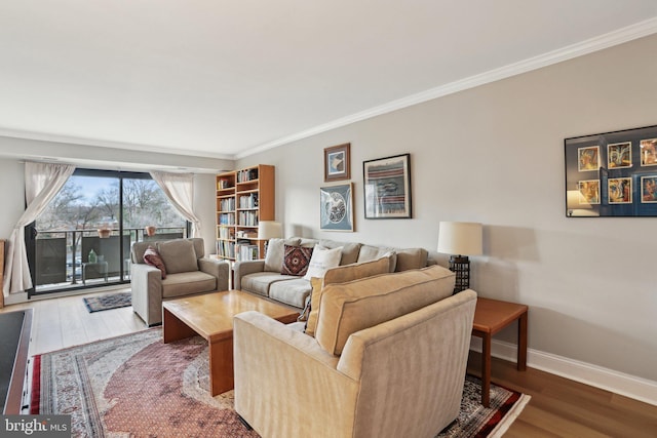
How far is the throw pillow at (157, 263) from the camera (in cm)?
395.5
